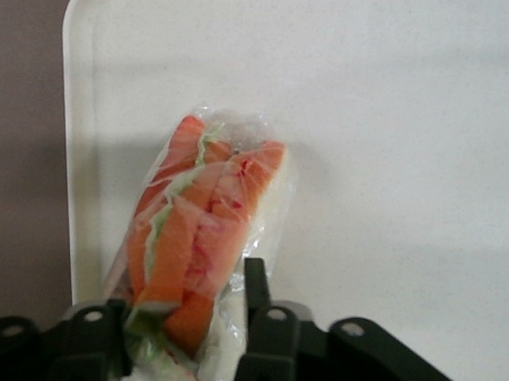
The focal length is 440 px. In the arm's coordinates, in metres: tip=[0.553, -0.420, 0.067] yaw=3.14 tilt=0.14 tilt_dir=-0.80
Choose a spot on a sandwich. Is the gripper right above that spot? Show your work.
Sandwich: at (200, 224)
Going straight down, the gripper lands at: (198, 280)
Gap right in the picture ≈ 0.003 m
Gap up in the picture ≈ 0.024 m
Picture right, in the arm's axes = (cos(yaw), sin(yaw)) = (cos(3.14), sin(3.14)) = (-1.000, 0.002)
Picture up, in the arm's axes = (-sin(yaw), cos(yaw)) = (-0.002, -1.000)
Move = gap right × picture right + gap up × picture up = 0.003 × (-1.000, 0.002) + 0.024 × (-0.002, -1.000) = (-0.003, -0.024) m
New position = tip + move = (0.553, -0.420) + (-0.003, -0.024) = (0.550, -0.444) m
Length of the move = √((-0.003)² + (-0.024)²) = 0.024 m
Lined up (within 0.02 m)? 0.024 ≥ 0.02, so no
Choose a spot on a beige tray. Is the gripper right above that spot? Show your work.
Beige tray: at (431, 89)
Going straight down, the gripper lands at: (198, 280)
Gap right in the picture ≈ 0.105 m
Gap up in the picture ≈ 0.072 m
Picture right, in the arm's axes = (cos(yaw), sin(yaw)) = (cos(3.14), sin(3.14)) = (-1.000, 0.002)
Picture up, in the arm's axes = (-sin(yaw), cos(yaw)) = (-0.002, -1.000)
Move = gap right × picture right + gap up × picture up = 0.105 × (-1.000, 0.002) + 0.072 × (-0.002, -1.000) = (-0.105, -0.072) m
New position = tip + move = (0.553, -0.420) + (-0.105, -0.072) = (0.448, -0.492) m
Length of the move = √((-0.105)² + (-0.072)²) = 0.127 m
Lined up (within 0.02 m)? 0.127 ≥ 0.02, so no
